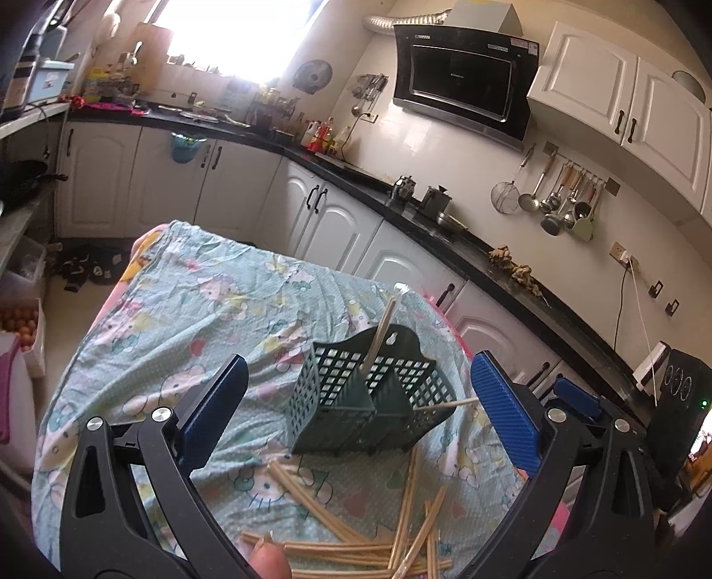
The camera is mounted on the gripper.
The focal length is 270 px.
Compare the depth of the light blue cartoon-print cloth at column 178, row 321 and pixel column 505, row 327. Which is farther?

pixel column 505, row 327

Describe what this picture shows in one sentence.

A gripper with blue pads is held over a cartoon-print cloth in a kitchen, where a dark perforated basket stands with chopsticks in it and more chopsticks lying in front.

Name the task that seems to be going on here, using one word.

Sorting

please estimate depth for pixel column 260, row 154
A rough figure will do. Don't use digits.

one hundred thirty-one centimetres

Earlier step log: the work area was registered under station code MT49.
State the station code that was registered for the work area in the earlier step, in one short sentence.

The station code was MT49.

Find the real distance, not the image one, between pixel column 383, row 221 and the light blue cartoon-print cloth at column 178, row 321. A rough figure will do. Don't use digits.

eighty centimetres

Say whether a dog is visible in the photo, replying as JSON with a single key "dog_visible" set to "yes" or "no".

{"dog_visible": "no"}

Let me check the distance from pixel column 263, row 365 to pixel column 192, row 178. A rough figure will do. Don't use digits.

one hundred twenty-three centimetres

